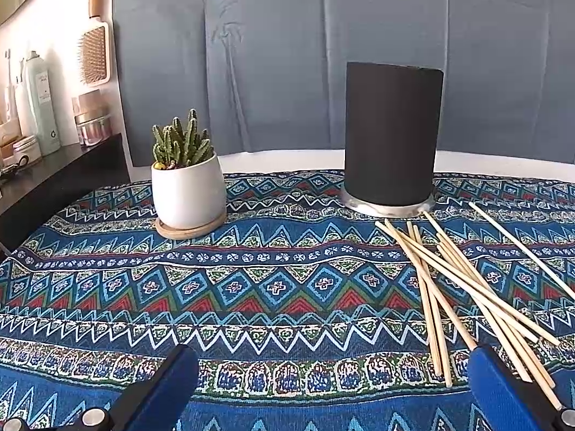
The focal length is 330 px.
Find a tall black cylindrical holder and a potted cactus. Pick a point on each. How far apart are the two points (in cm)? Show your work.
Tall black cylindrical holder: pixel (394, 104), depth: about 30.1 cm
Potted cactus: pixel (189, 192), depth: about 29.7 cm
Difference across the image: about 21.6 cm
Depth difference = 30.1 - 29.7 = 0.4 cm
Distance = sqrt(difference across the image^2 + depth difference^2) = sqrt(21.6^2 + 0.4^2) = 21.6 cm
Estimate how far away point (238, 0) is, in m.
0.409
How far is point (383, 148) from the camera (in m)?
0.328
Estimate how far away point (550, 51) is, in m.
0.447
